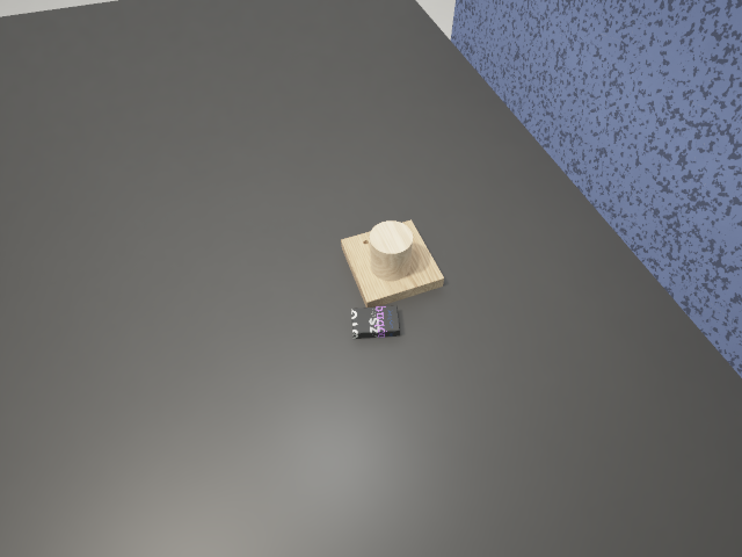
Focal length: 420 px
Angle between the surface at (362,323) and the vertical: 90°
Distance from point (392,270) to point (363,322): 64 mm
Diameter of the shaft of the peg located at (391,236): 47 mm
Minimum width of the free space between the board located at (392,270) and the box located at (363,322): 4 mm
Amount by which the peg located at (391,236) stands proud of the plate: 50 mm
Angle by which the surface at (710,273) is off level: 90°
